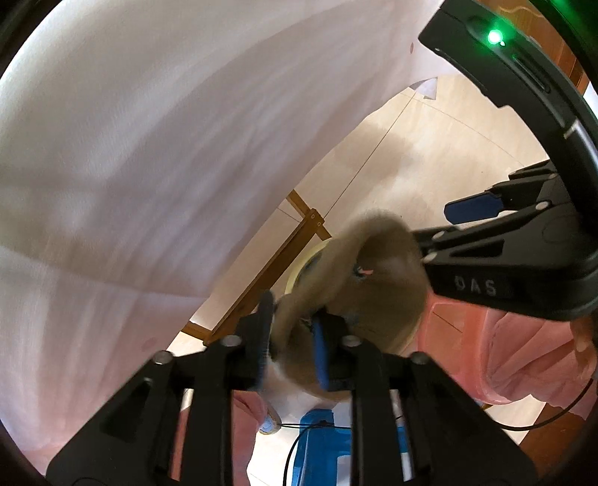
Tell me: the tan paper scrap near (378, 284) or the surface at (336, 188), which is nearer the camera?
Answer: tan paper scrap near (378, 284)
what is distance of the surface at (428, 114) to the camera
(in centimeters) Digits only.
Answer: 84.6
Estimate depth: the surface at (348, 251). (in centimeters) Digits only.
Answer: 9.9
I'd like to know the distance between the tan paper scrap near (378, 284) and the surface at (348, 251). (in centimeters) Digits only.
Answer: 5.2
How far off is the surface at (172, 406) from whoever took this picture (centimeters)? Digits only.
Answer: 4.5
Which one is more in the foreground, the surface at (392, 368) or the surface at (321, 291)?
Answer: surface at (392, 368)
Along the viewing direction, how far away is the surface at (296, 307) (centimeters)? Digits only.
Answer: 9.1
How far is the surface at (336, 188) located from the surface at (428, 114) (centimeters)? Digits only.
Answer: 64.0
